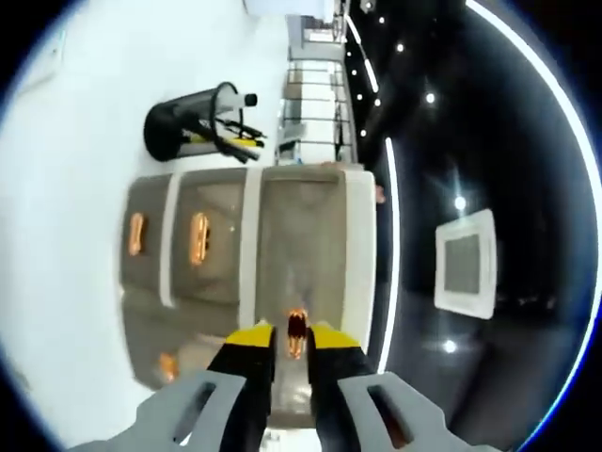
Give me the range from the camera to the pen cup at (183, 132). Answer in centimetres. Approx. 16.8 centimetres
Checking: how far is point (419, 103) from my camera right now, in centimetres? Approx. 227.7 centimetres
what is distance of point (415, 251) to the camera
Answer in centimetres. Approx. 283.9 centimetres
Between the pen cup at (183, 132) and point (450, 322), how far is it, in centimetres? Approx. 302.6 centimetres
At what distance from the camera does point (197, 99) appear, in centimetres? Approx. 14.9 centimetres
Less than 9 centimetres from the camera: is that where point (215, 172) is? No
